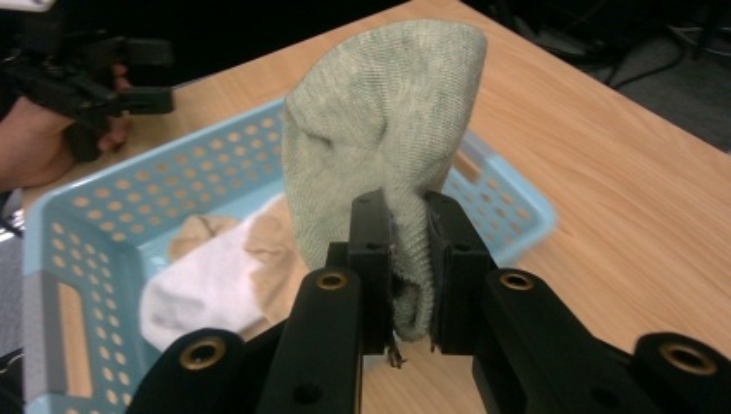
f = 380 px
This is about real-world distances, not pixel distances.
How far would I have to move to get from pixel (318,311) to pixel (266,125) in a straight line?
Around 27.7 cm, point to point.
camera to pixel (318,311) distance pls
It's 6.3 cm away.
Could you work out the distance between pixel (537,257) and pixel (230,314)?
They're about 24.0 cm apart.
